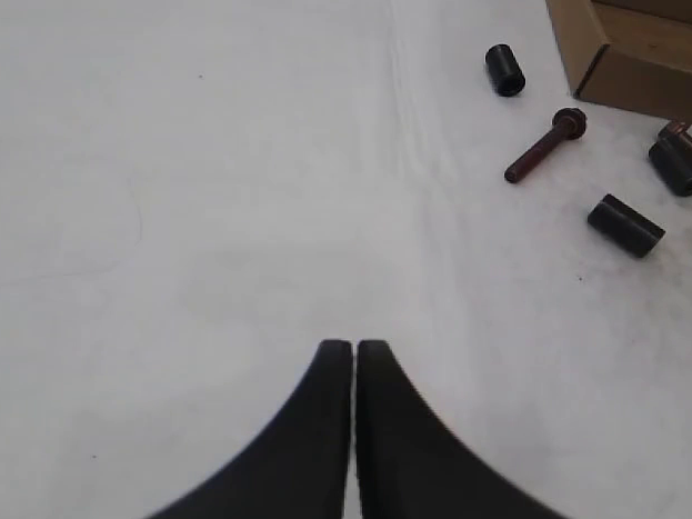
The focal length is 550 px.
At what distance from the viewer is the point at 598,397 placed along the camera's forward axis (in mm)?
229

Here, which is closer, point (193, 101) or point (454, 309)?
point (454, 309)

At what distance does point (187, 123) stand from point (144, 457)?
0.546 ft

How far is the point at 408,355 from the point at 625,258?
13.6 centimetres

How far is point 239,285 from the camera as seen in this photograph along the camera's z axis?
0.229 meters

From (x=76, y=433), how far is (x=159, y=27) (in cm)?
24.4

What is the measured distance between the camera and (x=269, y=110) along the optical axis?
29.9cm

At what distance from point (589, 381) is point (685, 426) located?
4.1 cm

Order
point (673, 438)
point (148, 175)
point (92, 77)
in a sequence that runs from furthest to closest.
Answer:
point (92, 77)
point (148, 175)
point (673, 438)

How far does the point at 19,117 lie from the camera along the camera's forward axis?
26.2 centimetres

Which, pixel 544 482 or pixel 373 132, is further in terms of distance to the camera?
pixel 373 132

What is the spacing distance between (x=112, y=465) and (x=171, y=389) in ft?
0.096

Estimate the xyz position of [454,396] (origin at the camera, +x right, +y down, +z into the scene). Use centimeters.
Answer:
(4.2, 5.3, 21.7)

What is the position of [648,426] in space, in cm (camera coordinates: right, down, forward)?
(12.1, 6.7, 22.6)

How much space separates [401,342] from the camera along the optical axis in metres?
0.227

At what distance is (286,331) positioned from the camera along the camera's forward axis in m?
0.220

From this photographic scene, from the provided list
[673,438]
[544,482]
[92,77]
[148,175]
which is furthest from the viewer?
[92,77]

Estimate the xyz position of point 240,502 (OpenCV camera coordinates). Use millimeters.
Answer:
(-12, 27, 63)

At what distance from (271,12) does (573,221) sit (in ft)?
0.761

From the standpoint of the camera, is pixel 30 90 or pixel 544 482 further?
pixel 30 90

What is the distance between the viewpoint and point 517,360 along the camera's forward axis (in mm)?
232

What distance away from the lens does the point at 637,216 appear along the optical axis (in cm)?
27.9

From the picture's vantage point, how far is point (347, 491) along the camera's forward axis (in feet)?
0.629
